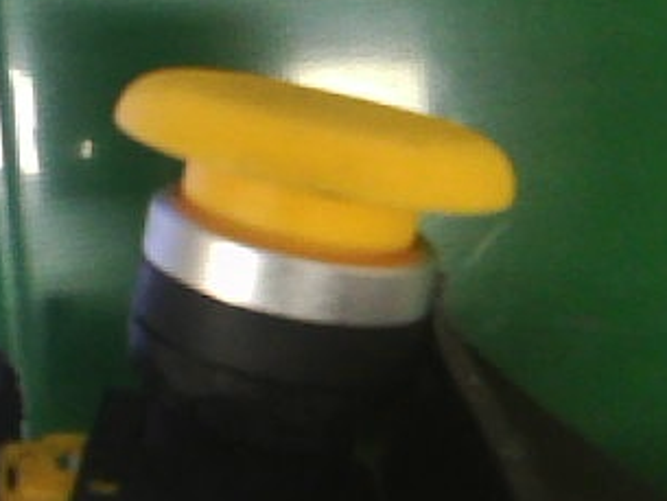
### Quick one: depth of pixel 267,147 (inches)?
Roughly 3.9 in

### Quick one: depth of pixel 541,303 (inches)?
Roughly 5.8 in

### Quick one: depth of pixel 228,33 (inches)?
Roughly 5.4 in

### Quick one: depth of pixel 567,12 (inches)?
Roughly 5.6 in

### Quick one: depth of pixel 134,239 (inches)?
Roughly 5.4 in

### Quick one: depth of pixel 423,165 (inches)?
Roughly 4.0 in

